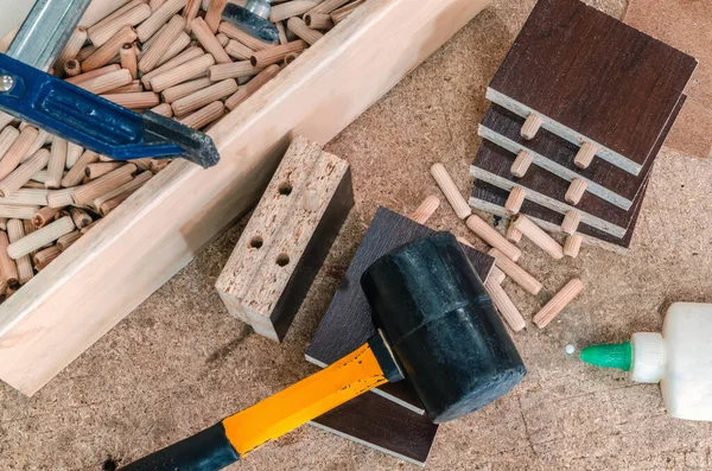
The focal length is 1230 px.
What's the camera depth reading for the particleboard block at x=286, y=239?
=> 25.6 inches
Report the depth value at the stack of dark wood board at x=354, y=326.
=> 26.0 inches
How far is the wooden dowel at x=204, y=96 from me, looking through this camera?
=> 26.5 inches
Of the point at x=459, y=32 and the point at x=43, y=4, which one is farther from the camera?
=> the point at x=459, y=32
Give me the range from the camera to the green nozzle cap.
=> 26.5 inches
